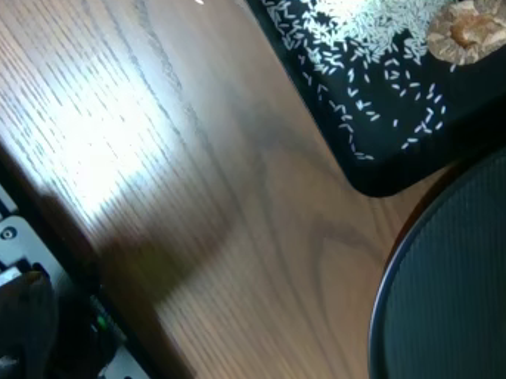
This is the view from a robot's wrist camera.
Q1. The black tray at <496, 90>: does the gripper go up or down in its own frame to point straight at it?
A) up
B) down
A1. B)

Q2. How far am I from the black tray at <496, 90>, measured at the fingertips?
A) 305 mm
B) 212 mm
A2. A)

